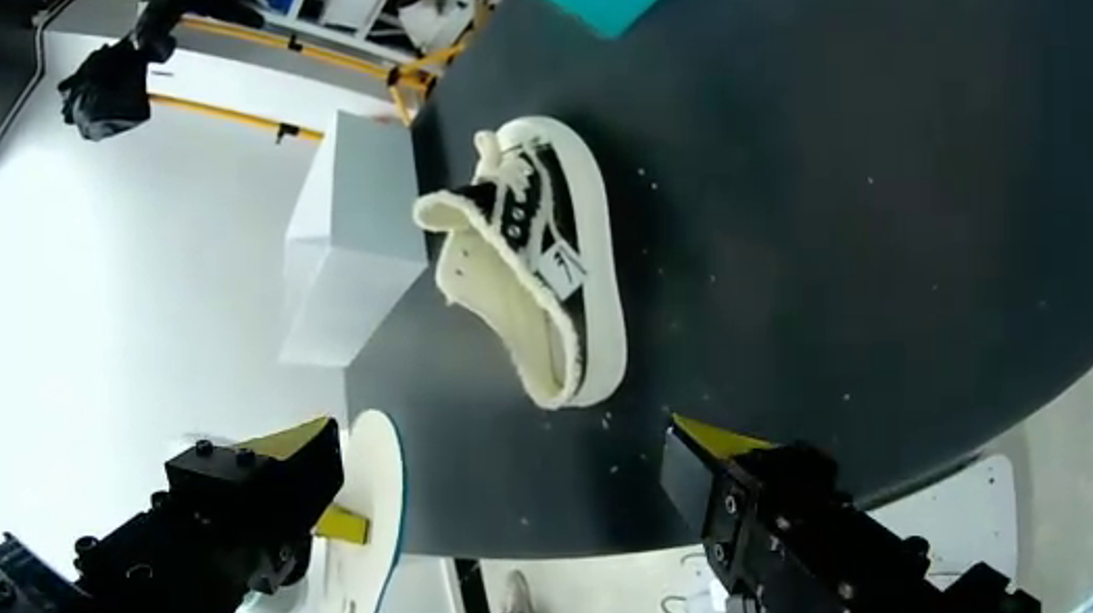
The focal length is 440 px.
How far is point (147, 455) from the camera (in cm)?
103.5
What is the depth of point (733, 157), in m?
0.261
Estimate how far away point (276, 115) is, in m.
2.117
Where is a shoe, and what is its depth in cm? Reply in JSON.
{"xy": [535, 247], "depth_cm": 30.7}
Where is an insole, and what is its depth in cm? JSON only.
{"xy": [357, 559], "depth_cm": 25.8}
